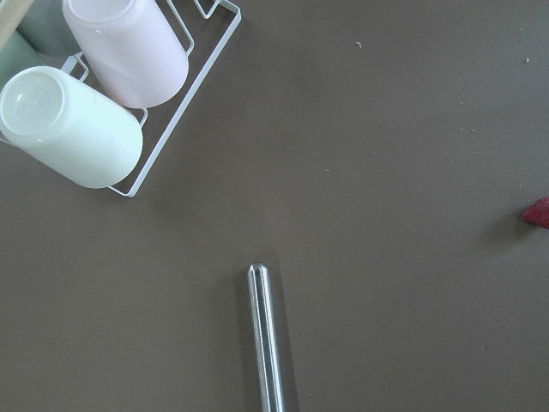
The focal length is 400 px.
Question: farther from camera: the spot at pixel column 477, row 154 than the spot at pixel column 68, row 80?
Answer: Yes.

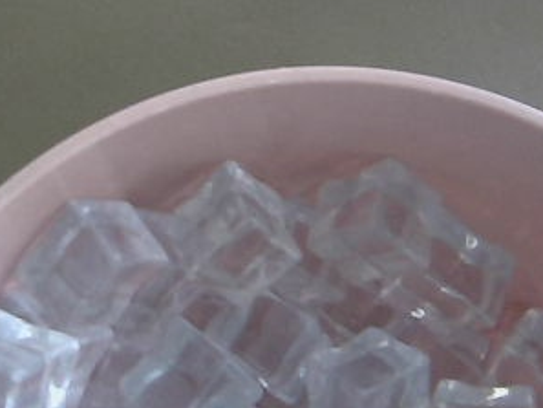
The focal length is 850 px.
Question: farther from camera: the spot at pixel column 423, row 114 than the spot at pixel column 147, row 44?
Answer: No.

